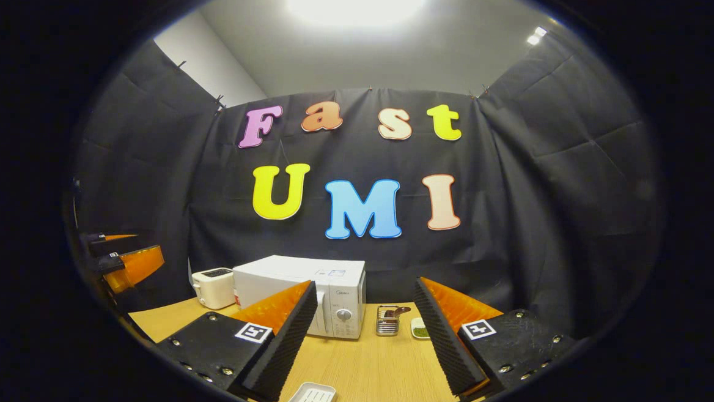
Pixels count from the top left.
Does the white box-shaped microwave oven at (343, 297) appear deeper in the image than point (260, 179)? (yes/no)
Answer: No.
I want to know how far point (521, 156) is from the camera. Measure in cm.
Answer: 66.4
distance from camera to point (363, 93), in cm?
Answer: 104.4
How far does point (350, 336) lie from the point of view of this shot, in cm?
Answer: 44.4
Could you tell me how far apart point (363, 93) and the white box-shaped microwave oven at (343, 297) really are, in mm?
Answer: 1200
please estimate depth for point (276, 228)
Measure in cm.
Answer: 88.8
